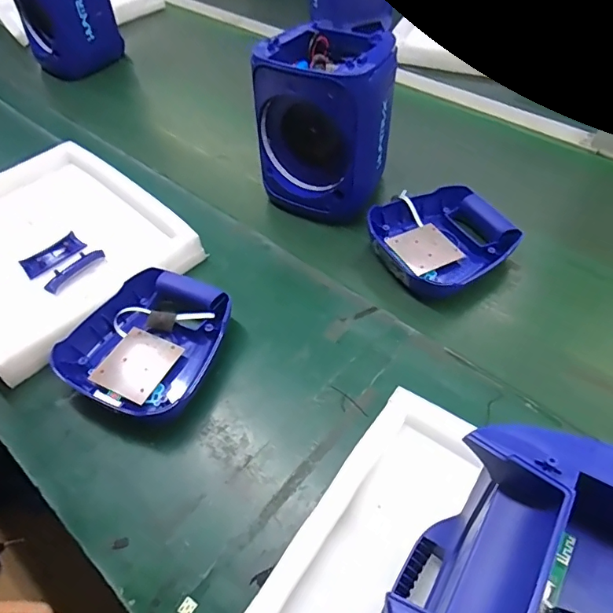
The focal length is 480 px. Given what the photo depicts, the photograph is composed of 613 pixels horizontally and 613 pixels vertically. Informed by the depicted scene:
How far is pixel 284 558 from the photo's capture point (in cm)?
38.8

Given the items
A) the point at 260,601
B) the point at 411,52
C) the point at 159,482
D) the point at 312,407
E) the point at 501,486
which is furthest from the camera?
the point at 411,52

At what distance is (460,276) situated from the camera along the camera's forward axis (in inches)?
24.66

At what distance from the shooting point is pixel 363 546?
41.7 centimetres

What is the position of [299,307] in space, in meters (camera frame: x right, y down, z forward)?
(-0.009, 0.001, 0.603)

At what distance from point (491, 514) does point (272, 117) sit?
58.7 centimetres

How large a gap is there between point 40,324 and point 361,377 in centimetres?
37.9

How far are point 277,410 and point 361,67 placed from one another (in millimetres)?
413

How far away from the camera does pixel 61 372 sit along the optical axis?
52.1cm

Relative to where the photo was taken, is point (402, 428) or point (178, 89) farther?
point (178, 89)

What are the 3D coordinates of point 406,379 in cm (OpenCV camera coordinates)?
(11.3, 8.3, 53.9)

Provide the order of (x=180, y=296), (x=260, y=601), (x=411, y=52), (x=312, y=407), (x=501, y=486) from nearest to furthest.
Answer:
(x=501, y=486) → (x=260, y=601) → (x=312, y=407) → (x=180, y=296) → (x=411, y=52)

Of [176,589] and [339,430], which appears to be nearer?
[176,589]

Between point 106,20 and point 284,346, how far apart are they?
91.2cm

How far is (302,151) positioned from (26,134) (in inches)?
22.42

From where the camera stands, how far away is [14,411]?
0.529 metres

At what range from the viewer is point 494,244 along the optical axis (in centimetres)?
64.9

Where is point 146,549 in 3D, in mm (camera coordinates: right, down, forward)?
(-145, 220, 432)

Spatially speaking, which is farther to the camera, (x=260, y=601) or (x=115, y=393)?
(x=115, y=393)

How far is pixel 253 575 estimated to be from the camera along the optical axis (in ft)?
1.378

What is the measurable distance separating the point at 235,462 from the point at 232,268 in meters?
0.265

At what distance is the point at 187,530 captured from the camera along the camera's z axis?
1.446 ft

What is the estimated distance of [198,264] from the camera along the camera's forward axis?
25.81 inches
